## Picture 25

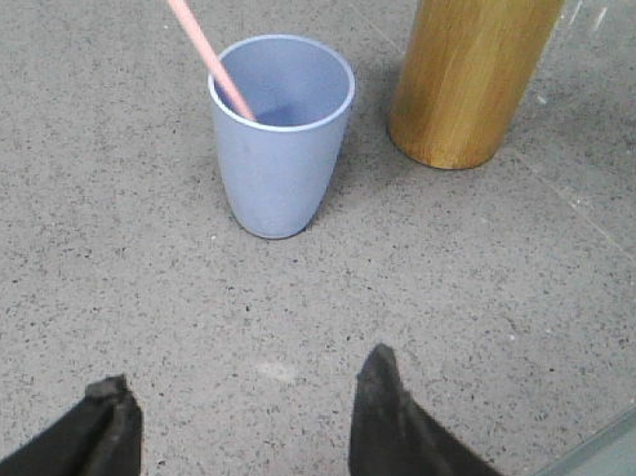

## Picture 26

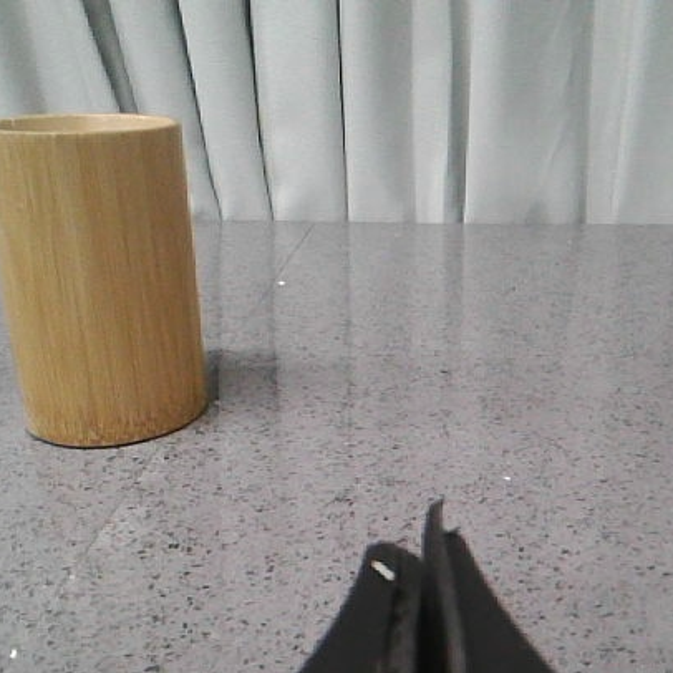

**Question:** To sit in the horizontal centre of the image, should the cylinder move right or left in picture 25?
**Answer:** left

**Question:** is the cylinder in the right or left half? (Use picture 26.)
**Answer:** left

